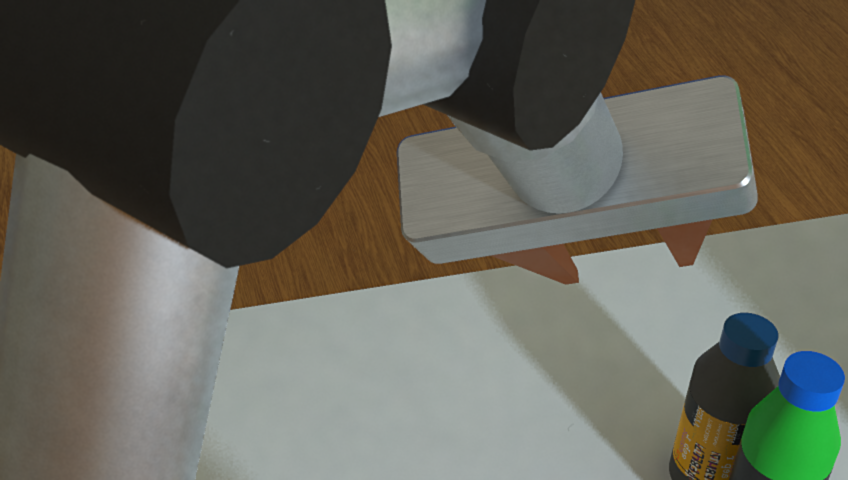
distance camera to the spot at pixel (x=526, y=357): 83cm
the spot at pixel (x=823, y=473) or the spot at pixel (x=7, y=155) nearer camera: the spot at pixel (x=823, y=473)
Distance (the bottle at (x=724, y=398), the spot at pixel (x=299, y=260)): 167cm
